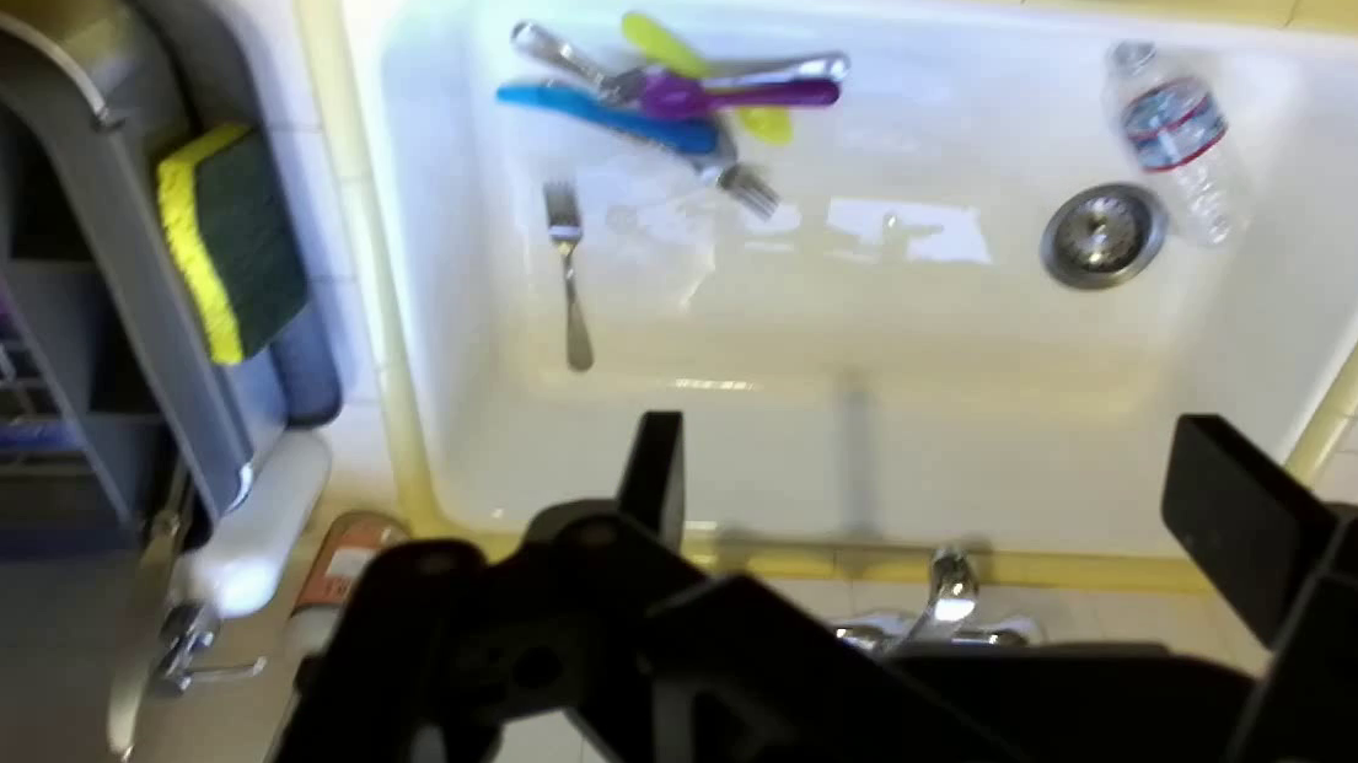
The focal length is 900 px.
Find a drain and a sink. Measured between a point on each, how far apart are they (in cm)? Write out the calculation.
Drain: pixel (1100, 236), depth ≈ 81.1 cm
Sink: pixel (980, 478), depth ≈ 85.1 cm
Gap in the image plane ≈ 24.4 cm
Depth gap = 85.1 - 81.1 = 4.0 cm
Distance = sqrt(gap in the image plane^2 + depth gap^2) = sqrt(24.4^2 + 4.0^2) = 24.7 cm
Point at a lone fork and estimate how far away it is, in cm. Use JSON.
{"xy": [568, 268], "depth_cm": 79.7}
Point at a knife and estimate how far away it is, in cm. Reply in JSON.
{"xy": [143, 627], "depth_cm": 51.1}
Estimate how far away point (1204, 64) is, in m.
0.698
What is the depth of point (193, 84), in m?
0.505
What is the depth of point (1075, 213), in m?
0.796
